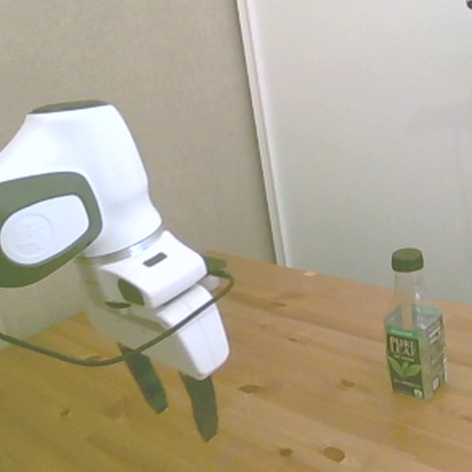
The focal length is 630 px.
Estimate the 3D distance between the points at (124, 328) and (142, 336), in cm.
3.2
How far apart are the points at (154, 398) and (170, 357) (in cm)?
13.2
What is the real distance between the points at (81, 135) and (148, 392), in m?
0.307
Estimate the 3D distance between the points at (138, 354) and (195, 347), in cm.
15.0
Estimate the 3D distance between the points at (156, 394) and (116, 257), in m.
0.208
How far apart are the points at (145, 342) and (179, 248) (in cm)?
10.6
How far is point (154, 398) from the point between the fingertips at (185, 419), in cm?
4.4
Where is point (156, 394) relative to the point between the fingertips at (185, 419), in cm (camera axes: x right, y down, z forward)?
-3.5, -2.0, 2.0
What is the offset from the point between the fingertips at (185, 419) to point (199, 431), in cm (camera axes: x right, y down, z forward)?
2.2, -0.5, -4.3
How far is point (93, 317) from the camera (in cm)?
68.1
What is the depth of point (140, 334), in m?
0.616
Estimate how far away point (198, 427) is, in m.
0.628
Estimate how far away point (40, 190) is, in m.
0.493
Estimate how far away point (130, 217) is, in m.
0.566
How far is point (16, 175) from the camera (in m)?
0.497
